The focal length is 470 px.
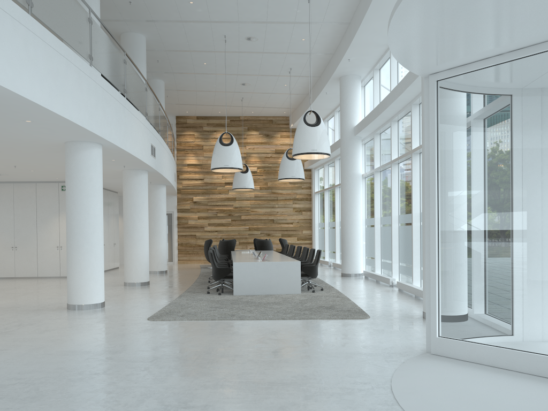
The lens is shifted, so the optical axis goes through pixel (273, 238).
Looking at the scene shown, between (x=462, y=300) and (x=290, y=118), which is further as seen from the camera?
(x=290, y=118)

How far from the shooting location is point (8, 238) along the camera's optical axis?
15.1 meters

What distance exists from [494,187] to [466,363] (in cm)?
184

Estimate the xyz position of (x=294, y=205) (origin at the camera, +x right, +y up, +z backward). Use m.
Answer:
(0.95, 1.52, -21.83)

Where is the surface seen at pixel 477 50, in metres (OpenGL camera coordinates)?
(1.96, 1.81, -4.57)

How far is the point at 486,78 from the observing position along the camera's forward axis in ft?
15.9

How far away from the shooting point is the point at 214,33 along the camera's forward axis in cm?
1263

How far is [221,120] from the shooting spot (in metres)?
21.6

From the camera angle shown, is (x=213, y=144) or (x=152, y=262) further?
(x=213, y=144)

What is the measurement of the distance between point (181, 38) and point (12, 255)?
8620mm

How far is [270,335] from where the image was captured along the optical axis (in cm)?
638

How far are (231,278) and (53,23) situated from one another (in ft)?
19.5

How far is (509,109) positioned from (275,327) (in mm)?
4110

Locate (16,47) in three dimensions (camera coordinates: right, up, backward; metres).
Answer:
(-3.11, 2.31, -5.73)

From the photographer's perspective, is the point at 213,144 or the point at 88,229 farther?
the point at 213,144

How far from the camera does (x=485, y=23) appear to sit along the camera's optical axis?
399 cm

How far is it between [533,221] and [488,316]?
1.05 metres

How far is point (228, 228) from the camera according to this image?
21648mm

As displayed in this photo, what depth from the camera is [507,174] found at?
4.70m

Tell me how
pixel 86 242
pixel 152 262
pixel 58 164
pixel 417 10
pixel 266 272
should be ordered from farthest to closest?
pixel 152 262, pixel 58 164, pixel 266 272, pixel 86 242, pixel 417 10

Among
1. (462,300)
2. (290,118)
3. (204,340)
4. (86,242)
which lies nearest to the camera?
(462,300)

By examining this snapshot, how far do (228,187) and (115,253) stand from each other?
231 inches

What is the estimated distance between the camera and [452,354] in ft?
16.8
